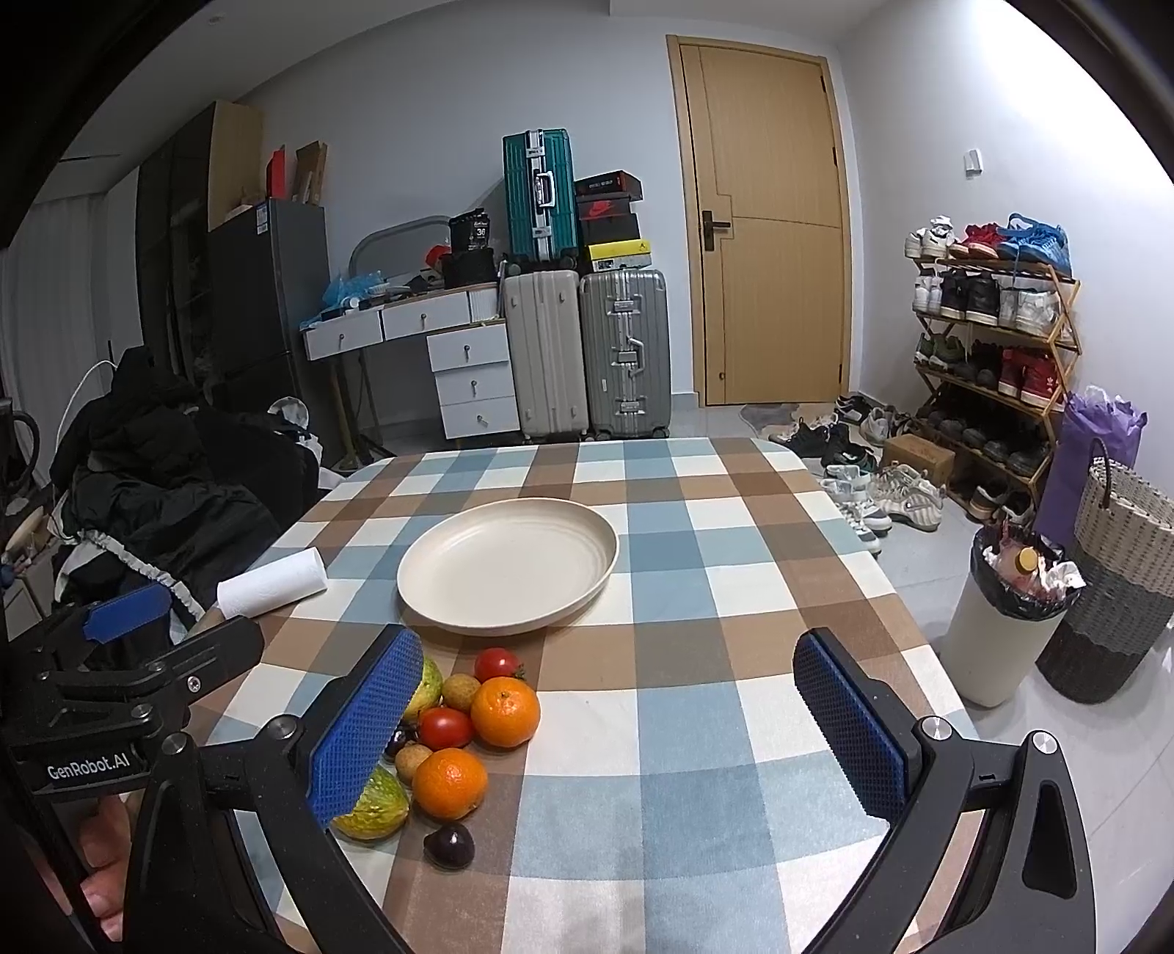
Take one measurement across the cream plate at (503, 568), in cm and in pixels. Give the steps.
True size ≈ 19.2 cm
Opposite edges: (398, 589), (617, 545)
Size in pixels = √((617 - 398)² + (589 - 545)²) = 223 px
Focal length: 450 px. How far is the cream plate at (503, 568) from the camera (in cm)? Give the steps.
Distance from the camera = focal length × true size / size in pixels = 450 × 19.2 / 223 = 38.7 cm
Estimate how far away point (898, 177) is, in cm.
135.8
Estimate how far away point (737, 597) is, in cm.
34.4
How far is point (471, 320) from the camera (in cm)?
167.4
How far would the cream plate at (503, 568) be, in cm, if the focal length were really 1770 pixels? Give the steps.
Distance from the camera = focal length × true size / size in pixels = 1770 × 19.2 / 223 = 152.4 cm
